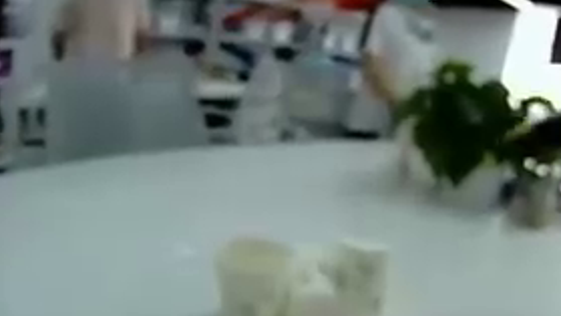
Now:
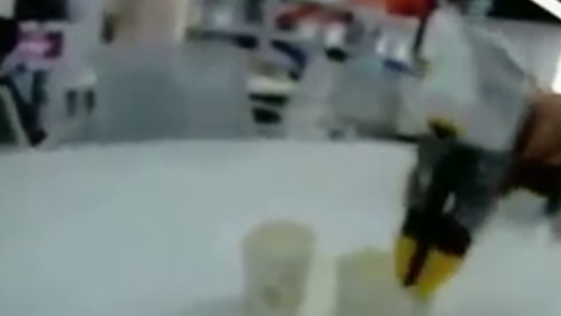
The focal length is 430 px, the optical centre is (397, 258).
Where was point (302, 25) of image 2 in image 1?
[249, 25]
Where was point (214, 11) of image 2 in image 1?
[161, 16]
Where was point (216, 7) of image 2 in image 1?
[163, 12]
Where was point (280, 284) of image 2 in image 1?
[254, 299]
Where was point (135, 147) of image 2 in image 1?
[91, 166]
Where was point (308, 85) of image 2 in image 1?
[258, 86]
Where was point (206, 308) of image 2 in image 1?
out of view
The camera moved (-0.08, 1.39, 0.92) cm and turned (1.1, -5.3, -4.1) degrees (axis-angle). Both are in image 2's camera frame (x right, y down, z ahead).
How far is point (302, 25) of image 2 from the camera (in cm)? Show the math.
Same point in image 1: (249, 25)
Lens distortion: too large to triangulate
Depth: about 473.6 cm
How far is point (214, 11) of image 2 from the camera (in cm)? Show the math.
Same point in image 1: (161, 16)
Lens distortion: too large to triangulate
Depth: about 404.7 cm
